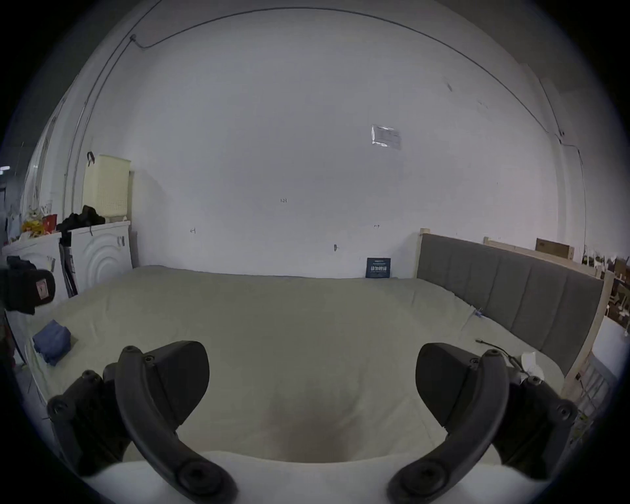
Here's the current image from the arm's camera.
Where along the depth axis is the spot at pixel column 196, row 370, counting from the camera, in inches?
2.6 inches
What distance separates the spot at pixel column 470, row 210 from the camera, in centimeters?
118.4 centimeters
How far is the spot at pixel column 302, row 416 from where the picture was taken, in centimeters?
26.8 centimeters
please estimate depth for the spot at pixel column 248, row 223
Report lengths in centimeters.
112.0 centimeters
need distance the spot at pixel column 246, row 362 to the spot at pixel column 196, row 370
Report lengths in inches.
16.5 inches
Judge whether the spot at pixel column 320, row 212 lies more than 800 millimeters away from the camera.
yes
